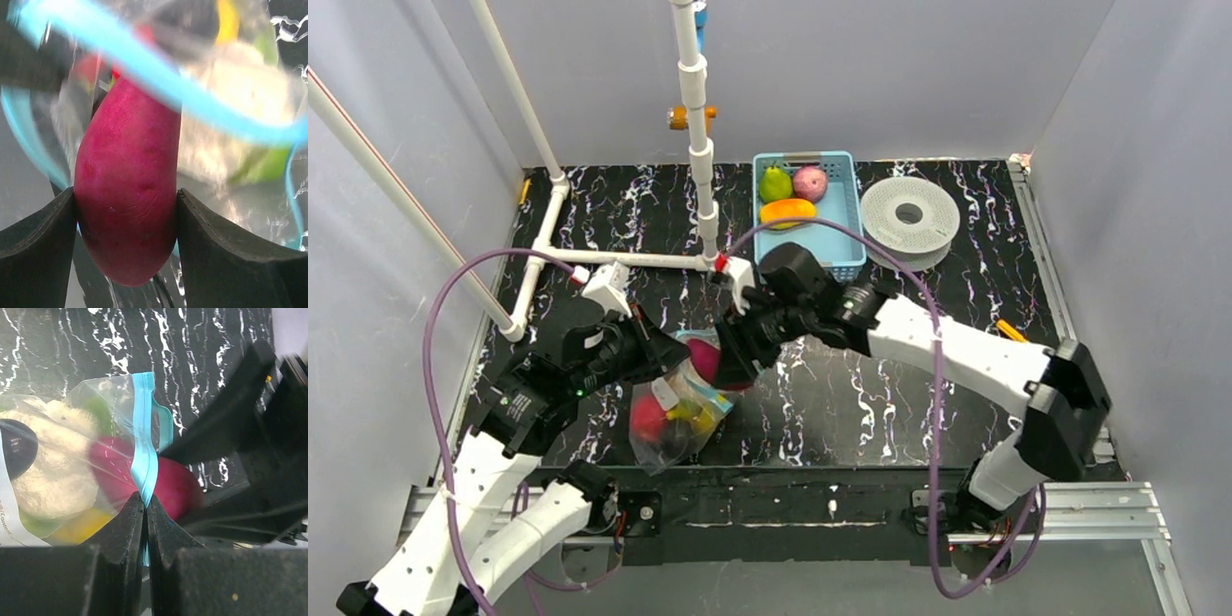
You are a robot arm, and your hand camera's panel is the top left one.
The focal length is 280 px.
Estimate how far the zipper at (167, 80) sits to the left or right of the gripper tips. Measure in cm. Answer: In the left-right direction, the zipper at (167, 80) is displaced from the claw by 1.5 cm to the right.
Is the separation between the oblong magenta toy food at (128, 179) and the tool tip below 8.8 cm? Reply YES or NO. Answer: YES.
